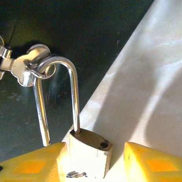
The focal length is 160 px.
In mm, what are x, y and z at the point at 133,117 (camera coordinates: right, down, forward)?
(28, 17, 100)

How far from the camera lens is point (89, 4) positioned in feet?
0.278

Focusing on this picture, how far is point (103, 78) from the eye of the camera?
0.119 meters

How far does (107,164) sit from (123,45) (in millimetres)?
83

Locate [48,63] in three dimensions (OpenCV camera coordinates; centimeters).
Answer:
(-2.3, -1.5, 8.3)

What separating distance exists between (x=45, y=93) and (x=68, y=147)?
0.189 ft

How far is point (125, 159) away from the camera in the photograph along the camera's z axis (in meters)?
0.091

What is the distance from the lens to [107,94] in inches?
4.56

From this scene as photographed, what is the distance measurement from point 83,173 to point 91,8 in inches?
4.35

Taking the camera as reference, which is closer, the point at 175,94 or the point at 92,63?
the point at 175,94

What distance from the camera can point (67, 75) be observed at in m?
0.101

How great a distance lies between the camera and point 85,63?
103mm

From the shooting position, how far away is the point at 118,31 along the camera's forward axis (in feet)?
0.330

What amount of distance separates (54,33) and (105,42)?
0.110 feet

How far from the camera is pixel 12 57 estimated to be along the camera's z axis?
8.0 centimetres

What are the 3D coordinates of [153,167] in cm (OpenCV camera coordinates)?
(2.8, 3.5, 6.9)

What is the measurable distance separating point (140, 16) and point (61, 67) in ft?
0.203

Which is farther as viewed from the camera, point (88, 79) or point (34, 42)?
point (88, 79)

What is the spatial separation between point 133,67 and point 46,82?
0.190 feet

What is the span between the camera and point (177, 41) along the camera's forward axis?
0.086m
